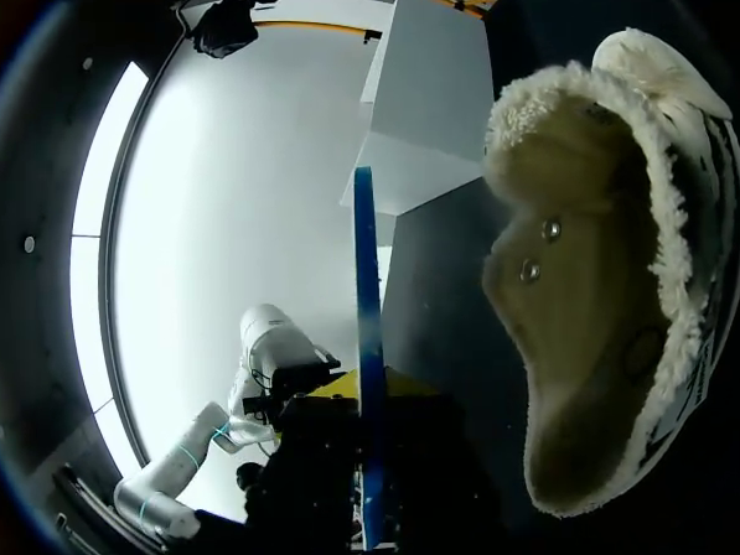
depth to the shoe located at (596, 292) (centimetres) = 8
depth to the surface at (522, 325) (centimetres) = 8
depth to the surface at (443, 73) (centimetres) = 22
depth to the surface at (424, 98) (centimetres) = 22
